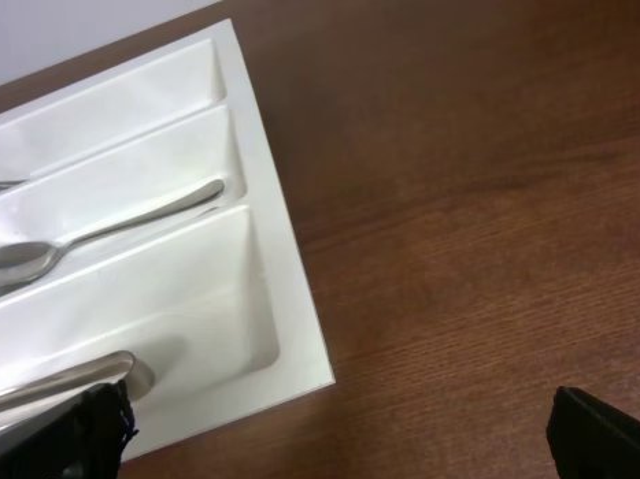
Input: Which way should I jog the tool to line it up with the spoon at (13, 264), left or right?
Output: Left.
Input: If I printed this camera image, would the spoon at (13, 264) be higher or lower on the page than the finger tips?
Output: Higher.
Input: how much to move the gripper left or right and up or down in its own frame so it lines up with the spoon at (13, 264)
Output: Left: 22.5 cm, then down: 6.9 cm.
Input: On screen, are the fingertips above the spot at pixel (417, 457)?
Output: Yes.
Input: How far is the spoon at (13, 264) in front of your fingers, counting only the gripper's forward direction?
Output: About 20.0 cm.
